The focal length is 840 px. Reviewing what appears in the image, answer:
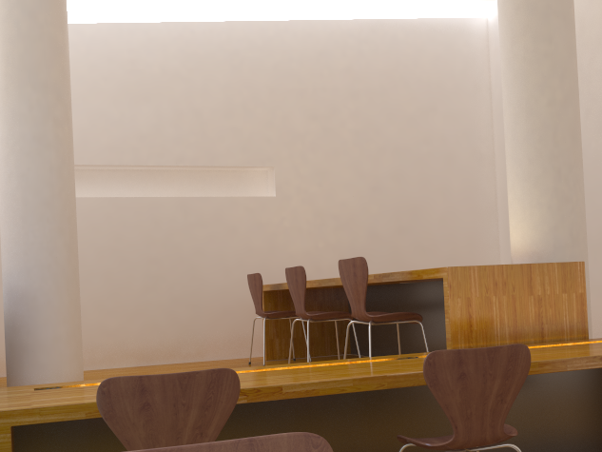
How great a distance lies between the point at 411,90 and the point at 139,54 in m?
2.48

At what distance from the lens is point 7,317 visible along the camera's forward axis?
4979 millimetres

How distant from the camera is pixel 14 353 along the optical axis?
4923 mm

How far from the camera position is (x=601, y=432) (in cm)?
392

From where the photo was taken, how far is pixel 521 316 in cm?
390

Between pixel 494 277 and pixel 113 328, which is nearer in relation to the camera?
pixel 494 277

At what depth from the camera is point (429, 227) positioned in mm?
7853

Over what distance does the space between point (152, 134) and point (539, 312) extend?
4.14 meters

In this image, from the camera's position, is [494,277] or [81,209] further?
[81,209]

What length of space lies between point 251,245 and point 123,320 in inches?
48.8

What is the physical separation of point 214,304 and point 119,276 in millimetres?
811

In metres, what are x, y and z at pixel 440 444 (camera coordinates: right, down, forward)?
(0.44, 0.69, 2.60)

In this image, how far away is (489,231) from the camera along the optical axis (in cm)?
805

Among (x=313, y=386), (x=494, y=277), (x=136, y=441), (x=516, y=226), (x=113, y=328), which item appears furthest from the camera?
(x=113, y=328)

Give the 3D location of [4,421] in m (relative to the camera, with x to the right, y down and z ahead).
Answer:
(-0.84, 0.56, 2.44)

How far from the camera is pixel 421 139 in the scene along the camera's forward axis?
791 centimetres

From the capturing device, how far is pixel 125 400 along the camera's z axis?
228 cm

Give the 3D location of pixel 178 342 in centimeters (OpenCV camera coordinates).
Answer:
(-101, 96, 703)

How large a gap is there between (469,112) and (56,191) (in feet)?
14.4

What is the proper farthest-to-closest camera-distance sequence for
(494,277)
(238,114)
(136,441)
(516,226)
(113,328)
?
(238,114)
(113,328)
(516,226)
(494,277)
(136,441)

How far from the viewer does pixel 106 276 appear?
22.7ft

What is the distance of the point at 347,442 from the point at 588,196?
4066 mm
